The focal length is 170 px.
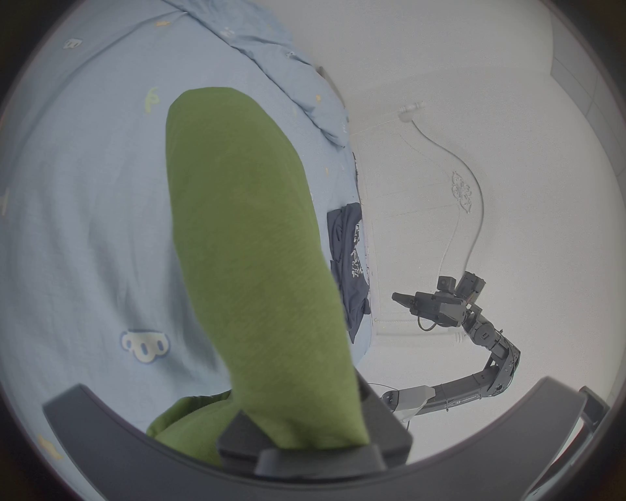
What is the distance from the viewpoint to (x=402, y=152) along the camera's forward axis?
841 mm

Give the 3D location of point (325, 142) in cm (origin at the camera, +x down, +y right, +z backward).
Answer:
(-43.6, 5.0, -61.0)

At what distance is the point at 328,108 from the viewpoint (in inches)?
21.30

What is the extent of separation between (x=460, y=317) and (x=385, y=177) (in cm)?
88.1

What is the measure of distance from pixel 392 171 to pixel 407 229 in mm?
354

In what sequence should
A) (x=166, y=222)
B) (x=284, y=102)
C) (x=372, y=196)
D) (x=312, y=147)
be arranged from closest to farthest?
(x=166, y=222) → (x=284, y=102) → (x=312, y=147) → (x=372, y=196)

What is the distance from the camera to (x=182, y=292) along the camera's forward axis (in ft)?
0.511

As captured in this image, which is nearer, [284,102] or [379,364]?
[284,102]

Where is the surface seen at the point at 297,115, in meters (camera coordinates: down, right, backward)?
(-0.430, -0.049, -0.450)

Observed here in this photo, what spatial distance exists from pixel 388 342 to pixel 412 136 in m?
1.169

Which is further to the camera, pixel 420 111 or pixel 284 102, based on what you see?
pixel 420 111

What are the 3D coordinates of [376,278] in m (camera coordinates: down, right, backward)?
(0.144, 0.330, -0.841)

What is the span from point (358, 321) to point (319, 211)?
1.439 ft

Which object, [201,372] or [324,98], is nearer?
[201,372]

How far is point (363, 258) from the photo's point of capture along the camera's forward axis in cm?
79.5

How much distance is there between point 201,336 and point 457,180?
3.644ft

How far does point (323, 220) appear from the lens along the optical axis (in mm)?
485

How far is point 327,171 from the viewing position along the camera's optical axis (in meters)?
0.578

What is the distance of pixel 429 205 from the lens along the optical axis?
736 millimetres

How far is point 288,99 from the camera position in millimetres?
418

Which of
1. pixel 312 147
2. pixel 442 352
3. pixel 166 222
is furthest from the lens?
pixel 442 352

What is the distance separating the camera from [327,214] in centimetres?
51.3

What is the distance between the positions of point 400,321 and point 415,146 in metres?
0.974
